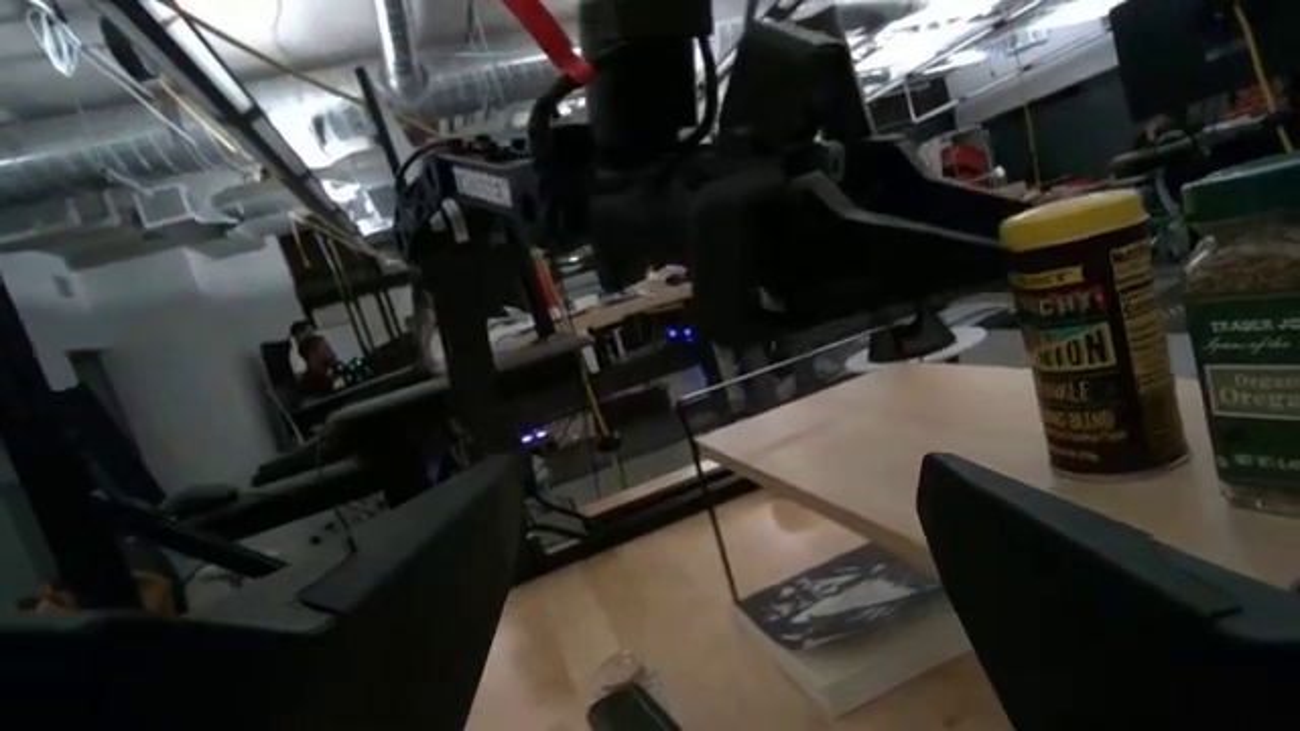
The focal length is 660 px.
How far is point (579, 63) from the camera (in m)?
0.324
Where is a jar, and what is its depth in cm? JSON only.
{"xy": [1244, 204], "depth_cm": 19.2}
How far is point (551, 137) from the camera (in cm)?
35.4
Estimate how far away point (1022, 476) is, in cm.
28.6
